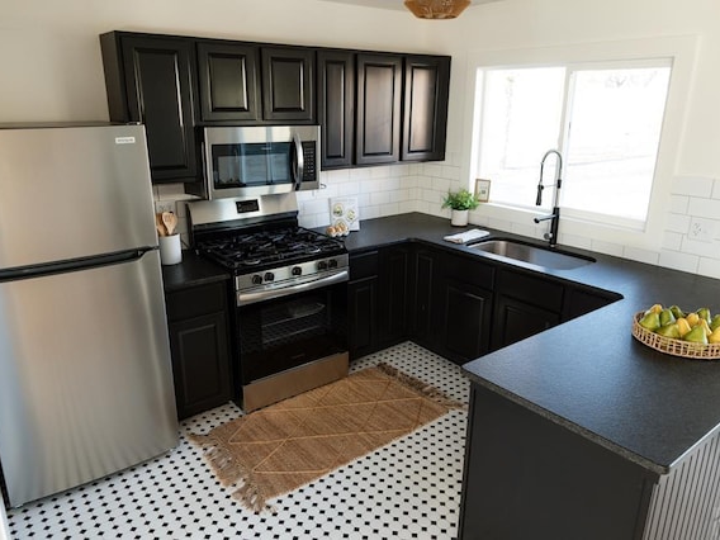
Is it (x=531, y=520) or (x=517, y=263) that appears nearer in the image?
(x=531, y=520)

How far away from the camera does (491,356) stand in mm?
1924

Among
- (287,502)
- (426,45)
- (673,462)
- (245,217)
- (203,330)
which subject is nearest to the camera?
(673,462)

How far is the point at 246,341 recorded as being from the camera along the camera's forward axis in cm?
305

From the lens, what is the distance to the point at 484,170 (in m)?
4.01

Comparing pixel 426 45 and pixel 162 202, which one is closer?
pixel 162 202

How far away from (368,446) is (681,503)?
1566 mm

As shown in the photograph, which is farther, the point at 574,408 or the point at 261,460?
the point at 261,460

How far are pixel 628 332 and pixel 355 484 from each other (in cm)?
144

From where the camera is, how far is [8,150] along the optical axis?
2036 millimetres

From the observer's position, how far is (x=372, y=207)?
423 cm

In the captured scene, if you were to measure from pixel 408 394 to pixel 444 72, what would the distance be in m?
2.36

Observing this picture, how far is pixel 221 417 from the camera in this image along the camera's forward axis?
313 cm

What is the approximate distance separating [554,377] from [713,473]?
26.5 inches

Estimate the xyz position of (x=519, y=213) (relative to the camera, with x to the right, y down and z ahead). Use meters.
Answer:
(1.13, -0.40, 3.73)

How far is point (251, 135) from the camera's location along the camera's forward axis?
3077 millimetres

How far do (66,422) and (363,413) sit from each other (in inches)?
61.7

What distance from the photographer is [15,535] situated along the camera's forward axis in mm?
2268

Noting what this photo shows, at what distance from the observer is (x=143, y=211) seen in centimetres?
241

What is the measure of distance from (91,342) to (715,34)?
11.1 ft

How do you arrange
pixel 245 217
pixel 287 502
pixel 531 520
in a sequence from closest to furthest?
pixel 531 520 < pixel 287 502 < pixel 245 217

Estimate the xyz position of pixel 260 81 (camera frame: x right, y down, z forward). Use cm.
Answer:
(-58, -111, 309)

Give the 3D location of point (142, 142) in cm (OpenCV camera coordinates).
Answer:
(-97, -57, 234)
